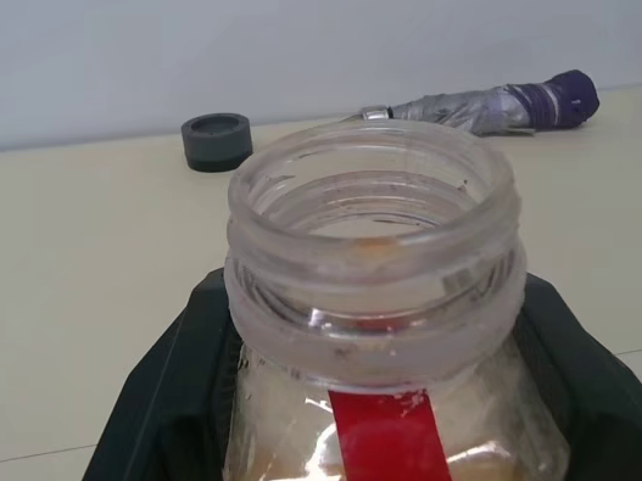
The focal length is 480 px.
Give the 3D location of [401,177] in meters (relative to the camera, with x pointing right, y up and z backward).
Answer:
(0.014, 0.011, -0.083)

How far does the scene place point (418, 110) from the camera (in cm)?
43.5

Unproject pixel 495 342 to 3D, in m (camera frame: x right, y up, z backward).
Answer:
(0.024, -0.014, -0.067)

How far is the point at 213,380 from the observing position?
0.206 feet

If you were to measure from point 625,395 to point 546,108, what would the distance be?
0.435 m

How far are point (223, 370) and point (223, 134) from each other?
368 mm

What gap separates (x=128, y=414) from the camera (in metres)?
0.061

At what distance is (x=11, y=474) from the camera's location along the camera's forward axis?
0.625 ft

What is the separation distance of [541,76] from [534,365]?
548mm

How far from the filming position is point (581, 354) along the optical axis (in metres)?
0.066

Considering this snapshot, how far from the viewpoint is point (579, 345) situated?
0.068 meters

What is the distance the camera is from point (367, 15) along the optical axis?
1.539ft

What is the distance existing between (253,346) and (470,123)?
0.410 meters

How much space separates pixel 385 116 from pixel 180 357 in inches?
15.59

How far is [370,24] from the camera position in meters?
0.475

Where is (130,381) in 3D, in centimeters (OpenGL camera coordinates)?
(-2.6, -1.9, -6.6)

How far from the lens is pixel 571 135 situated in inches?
17.58
